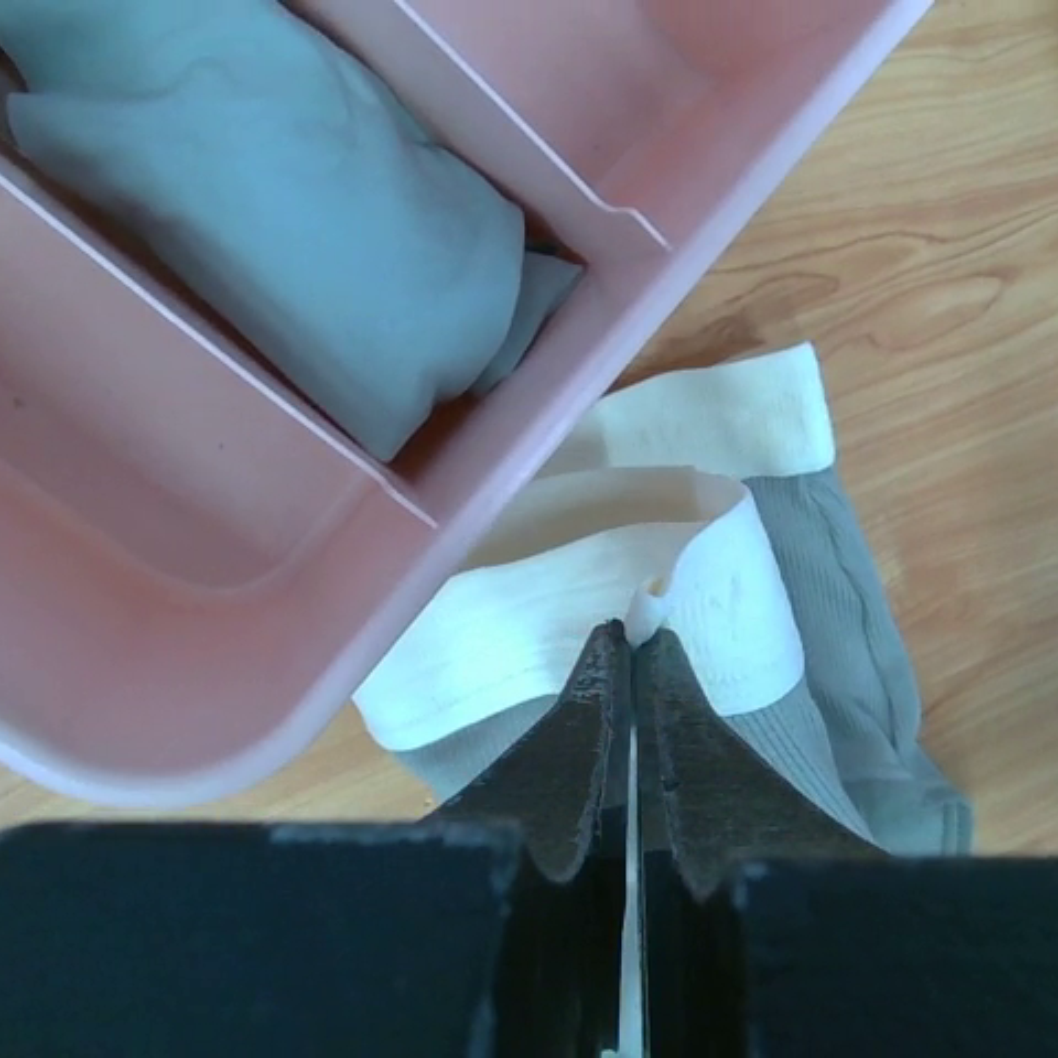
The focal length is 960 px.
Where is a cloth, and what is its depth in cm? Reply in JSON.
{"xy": [201, 111], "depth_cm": 16.1}
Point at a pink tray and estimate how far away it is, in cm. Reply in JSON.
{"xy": [31, 508], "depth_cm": 19.9}
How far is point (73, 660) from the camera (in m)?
0.157
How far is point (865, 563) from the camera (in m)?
0.262
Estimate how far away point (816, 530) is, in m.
0.255
